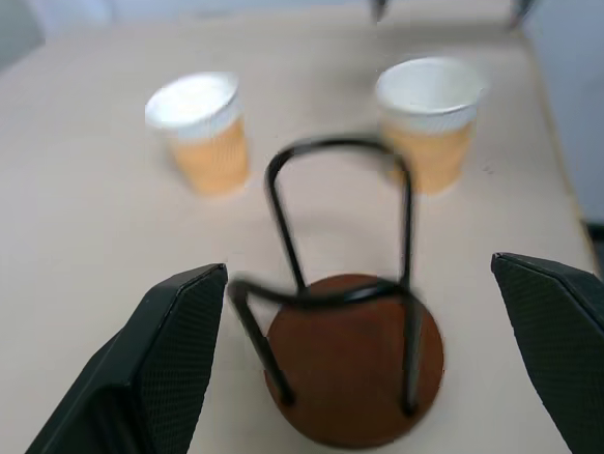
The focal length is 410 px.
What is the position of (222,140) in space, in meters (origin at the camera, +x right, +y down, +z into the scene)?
(-0.061, -0.067, 0.316)

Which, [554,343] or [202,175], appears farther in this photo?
[202,175]

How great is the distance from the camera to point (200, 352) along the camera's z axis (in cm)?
8.3

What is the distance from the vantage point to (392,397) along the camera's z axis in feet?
0.679

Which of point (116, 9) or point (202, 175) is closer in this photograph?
point (202, 175)

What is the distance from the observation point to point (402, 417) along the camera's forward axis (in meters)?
0.201

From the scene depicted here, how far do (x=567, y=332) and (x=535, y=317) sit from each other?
0.040 ft

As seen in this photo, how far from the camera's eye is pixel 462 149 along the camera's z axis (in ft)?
0.969

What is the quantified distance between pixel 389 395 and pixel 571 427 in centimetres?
14.5

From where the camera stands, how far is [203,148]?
316 millimetres

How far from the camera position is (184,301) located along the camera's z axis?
0.078 m

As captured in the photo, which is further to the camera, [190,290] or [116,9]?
[116,9]

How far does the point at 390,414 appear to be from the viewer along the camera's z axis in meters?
0.202

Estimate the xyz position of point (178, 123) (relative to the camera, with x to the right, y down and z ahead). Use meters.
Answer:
(-0.090, -0.076, 0.299)

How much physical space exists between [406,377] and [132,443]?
155 mm

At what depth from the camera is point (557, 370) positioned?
0.076 m

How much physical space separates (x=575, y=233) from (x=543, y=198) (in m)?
0.036

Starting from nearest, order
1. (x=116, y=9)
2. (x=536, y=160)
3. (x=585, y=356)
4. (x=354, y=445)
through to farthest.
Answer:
(x=585, y=356), (x=354, y=445), (x=536, y=160), (x=116, y=9)

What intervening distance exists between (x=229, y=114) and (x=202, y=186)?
6.8cm

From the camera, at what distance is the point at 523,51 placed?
16.63 inches

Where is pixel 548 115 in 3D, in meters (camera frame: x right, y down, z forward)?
(0.218, -0.099, 0.352)

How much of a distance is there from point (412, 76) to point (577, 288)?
0.264 meters

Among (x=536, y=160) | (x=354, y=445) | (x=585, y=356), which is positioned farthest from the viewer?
(x=536, y=160)
